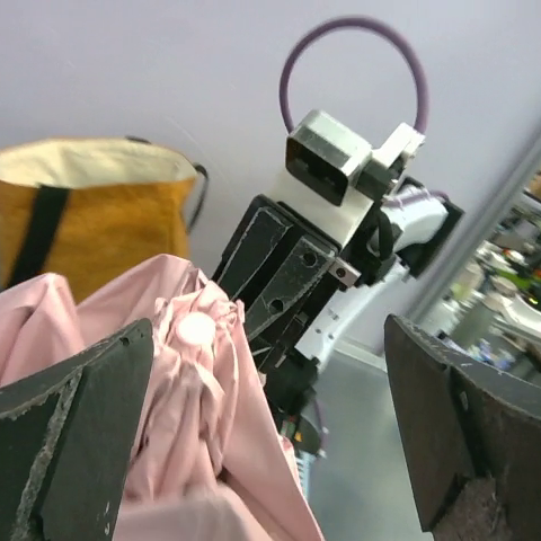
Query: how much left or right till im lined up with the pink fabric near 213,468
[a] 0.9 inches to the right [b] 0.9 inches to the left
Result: [b]
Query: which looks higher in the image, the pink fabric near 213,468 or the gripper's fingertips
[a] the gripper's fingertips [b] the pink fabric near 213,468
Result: [a]
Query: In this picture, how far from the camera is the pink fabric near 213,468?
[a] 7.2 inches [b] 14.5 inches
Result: [a]
